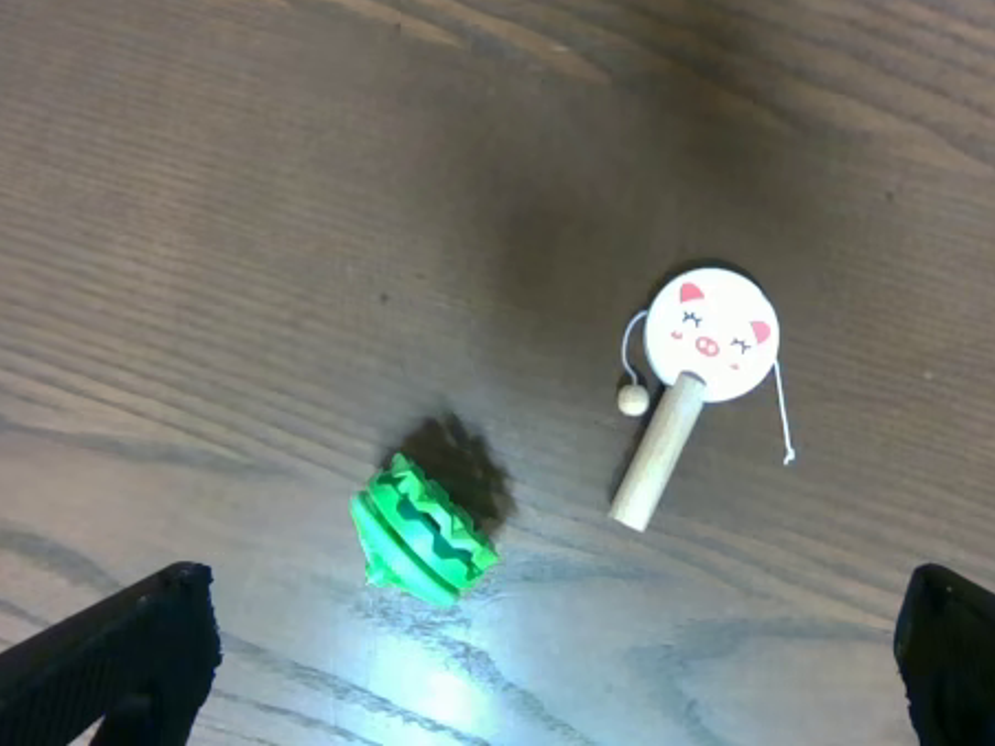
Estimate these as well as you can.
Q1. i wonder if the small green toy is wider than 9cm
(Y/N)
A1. N

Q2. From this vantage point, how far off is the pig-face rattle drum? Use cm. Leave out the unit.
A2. 26.8

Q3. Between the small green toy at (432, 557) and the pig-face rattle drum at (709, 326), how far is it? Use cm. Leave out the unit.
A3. 13.0

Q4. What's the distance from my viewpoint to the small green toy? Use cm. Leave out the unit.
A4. 22.6

